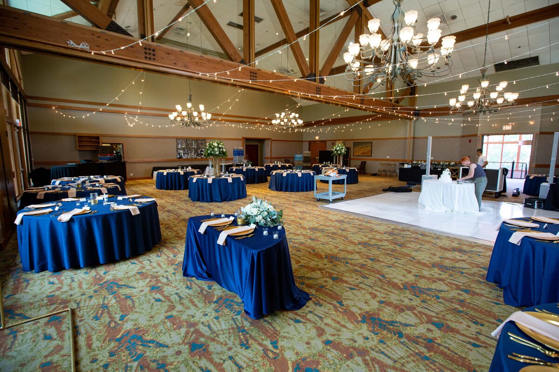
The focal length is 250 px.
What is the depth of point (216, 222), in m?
2.828
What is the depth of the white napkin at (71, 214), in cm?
310.0
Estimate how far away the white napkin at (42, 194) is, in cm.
480.5
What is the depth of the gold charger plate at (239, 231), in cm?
250.4
